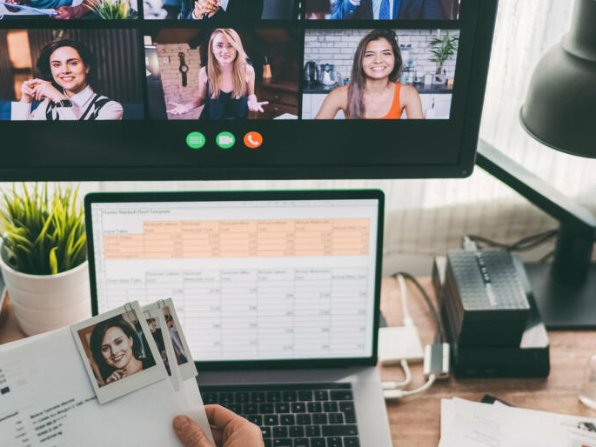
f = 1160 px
<question>The white ceramic pot at pixel (47,296) from the monitor stand at pixel (581,299), distance? Use a full sentence.</question>
<answer>A string stretched from the white ceramic pot at pixel (47,296) to the monitor stand at pixel (581,299) would measure 0.69 m.</answer>
<question>Report the depth value at the white ceramic pot at pixel (47,296). Use a full sentence.</question>
<answer>The white ceramic pot at pixel (47,296) appears at a camera distance of 1.41 m.</answer>
<question>what depth is the monitor stand at
Tell me briefly.</question>
<answer>The depth at the monitor stand is 1.54 m.</answer>
